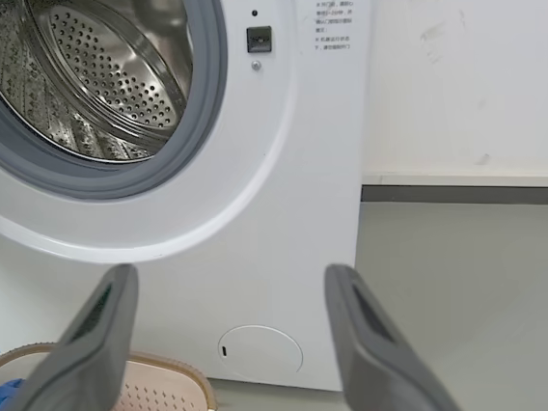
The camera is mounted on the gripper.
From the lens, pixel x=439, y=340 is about 0.778 m away.
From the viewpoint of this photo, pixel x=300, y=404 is 0.670 m away.
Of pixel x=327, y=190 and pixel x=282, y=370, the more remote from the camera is pixel x=282, y=370.
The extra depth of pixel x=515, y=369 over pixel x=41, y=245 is 0.136 m.
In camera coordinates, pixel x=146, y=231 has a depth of 0.568 m.
